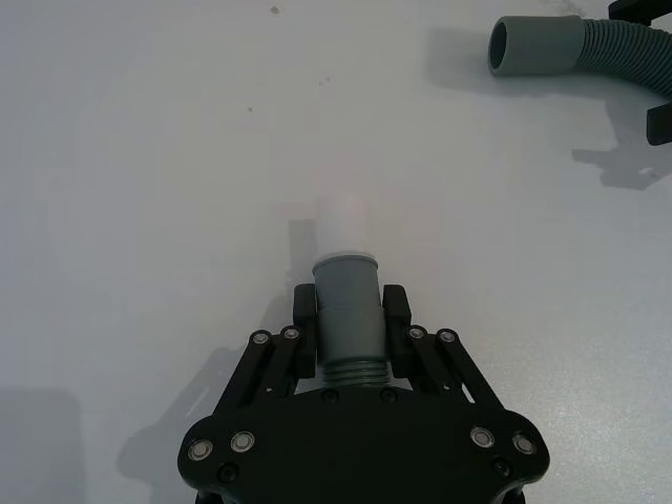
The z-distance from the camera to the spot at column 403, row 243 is 21 centimeters.
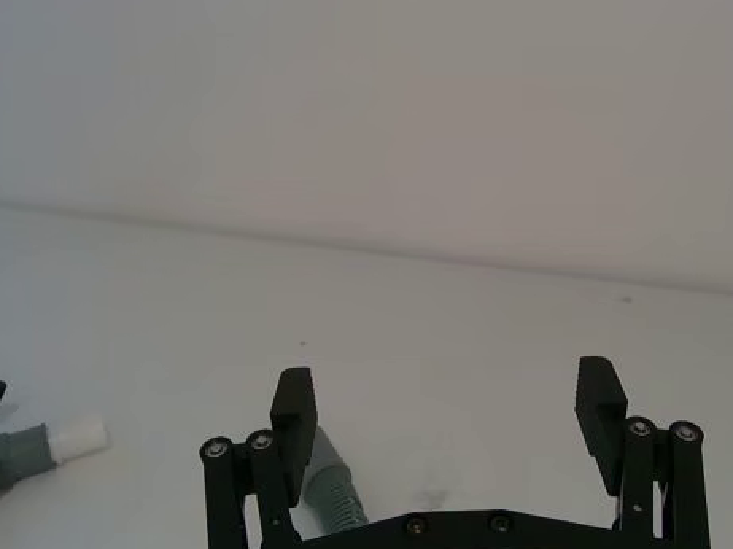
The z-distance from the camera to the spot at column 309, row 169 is 61 centimeters.
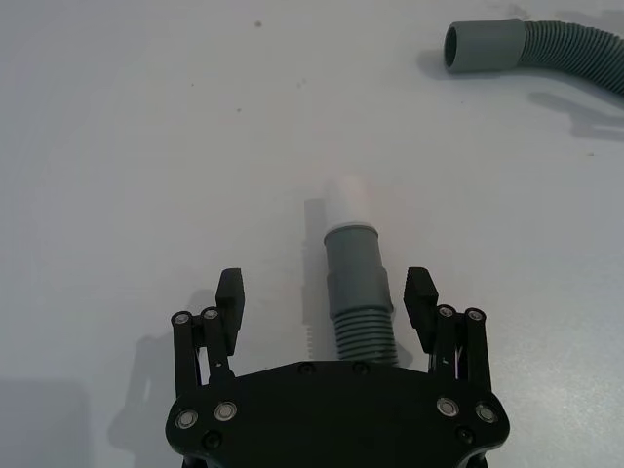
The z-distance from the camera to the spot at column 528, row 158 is 26 centimeters.
